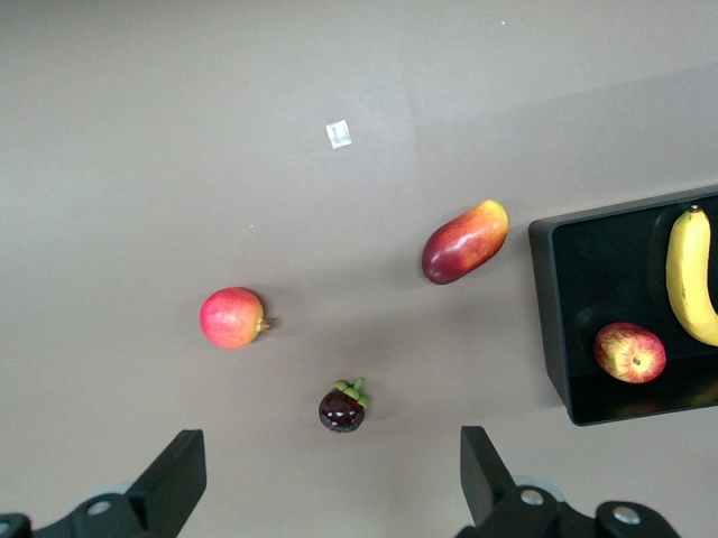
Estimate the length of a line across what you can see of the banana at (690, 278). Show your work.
Real size ≈ 15.7 cm
Opposite edges: (685, 211), (695, 338)
Size in the image = √((695 − 685)² + (338 − 211)²) = 127 px
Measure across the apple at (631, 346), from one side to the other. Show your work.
Real size ≈ 6.9 cm
Opposite edges: (616, 378), (642, 327)
Size in the image = √((642 − 616)² + (378 − 327)²) = 57 px
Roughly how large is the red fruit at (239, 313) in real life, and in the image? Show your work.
Real size ≈ 7.7 cm
Opposite edges: (203, 332), (260, 303)
Size in the image = √((260 − 203)² + (332 − 303)²) = 64 px
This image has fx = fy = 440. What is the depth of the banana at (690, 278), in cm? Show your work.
Distance = focal length × real size ÷ size in the image = 440 × 15.7 ÷ 127 = 54.4 cm
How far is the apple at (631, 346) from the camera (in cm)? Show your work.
Distance = focal length × real size ÷ size in the image = 440 × 6.9 ÷ 57 = 53.3 cm
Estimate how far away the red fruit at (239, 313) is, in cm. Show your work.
Distance = focal length × real size ÷ size in the image = 440 × 7.7 ÷ 64 = 52.9 cm
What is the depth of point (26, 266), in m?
0.598
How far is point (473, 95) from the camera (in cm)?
51.9
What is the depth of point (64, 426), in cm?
65.1
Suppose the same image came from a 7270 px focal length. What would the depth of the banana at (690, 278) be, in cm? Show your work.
Distance = focal length × real size ÷ size in the image = 7270 × 15.7 ÷ 127 = 898.7 cm
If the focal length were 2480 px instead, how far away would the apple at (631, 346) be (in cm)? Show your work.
Distance = focal length × real size ÷ size in the image = 2480 × 6.9 ÷ 57 = 300.2 cm
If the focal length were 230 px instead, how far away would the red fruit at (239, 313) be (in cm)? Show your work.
Distance = focal length × real size ÷ size in the image = 230 × 7.7 ÷ 64 = 27.7 cm
